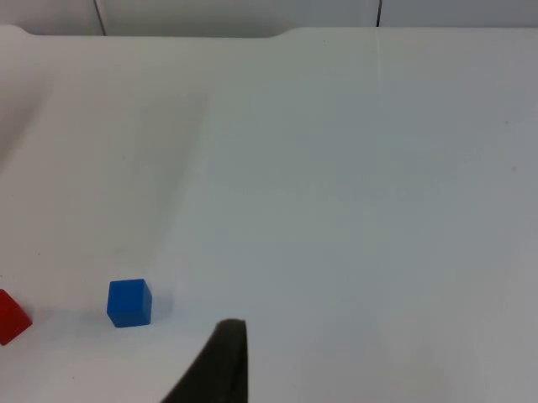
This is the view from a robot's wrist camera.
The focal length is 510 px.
- I'd like to know the width of the small blue block @ <129, 295>.
- 0.036 metres
- Using depth, how far is the red block @ <15, 321> from the small blue block @ <129, 295>?
- 0.095 metres
- Camera distance of the small blue block @ <129, 295>?
- 0.420 metres
